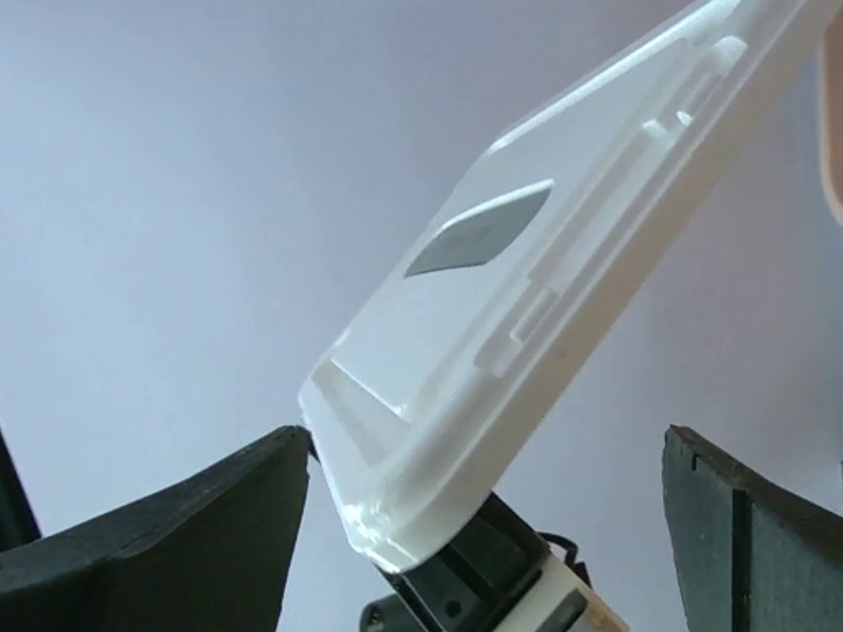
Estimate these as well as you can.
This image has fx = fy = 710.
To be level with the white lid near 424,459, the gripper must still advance 0.01 meters.
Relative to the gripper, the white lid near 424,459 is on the left.
